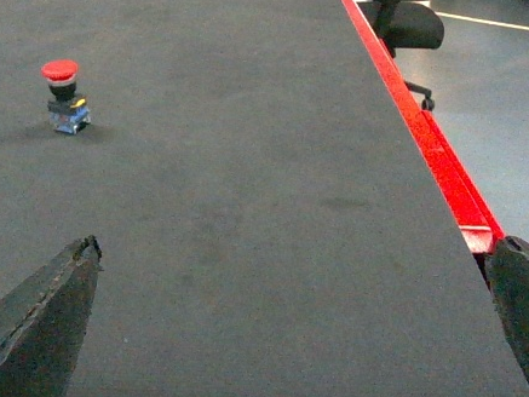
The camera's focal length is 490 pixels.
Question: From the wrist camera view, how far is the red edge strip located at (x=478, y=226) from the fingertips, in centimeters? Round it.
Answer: The fingertips are 40 cm from the red edge strip located at (x=478, y=226).

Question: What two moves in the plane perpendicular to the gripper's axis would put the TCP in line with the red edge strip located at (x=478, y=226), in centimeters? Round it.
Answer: Aligning the claw with the red edge strip located at (x=478, y=226) in the end effector's frame takes 20 cm right and 22 cm down.

